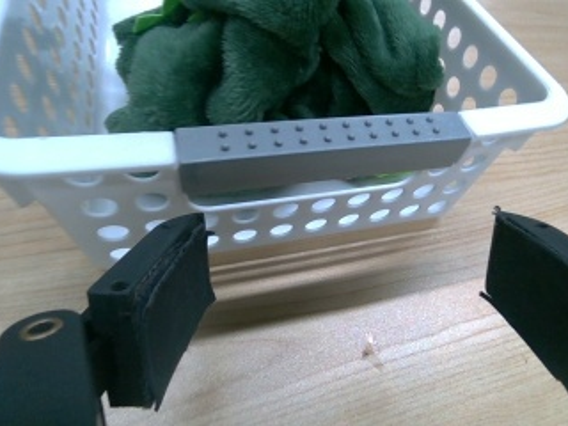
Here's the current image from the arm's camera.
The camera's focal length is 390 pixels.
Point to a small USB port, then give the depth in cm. small USB port not found
At which pixel can you see a grey handle, and how far away, in cm? (323, 149), 9.6 cm
What's the camera depth reading for the soft cloth at (288, 54)? about 13.0 cm
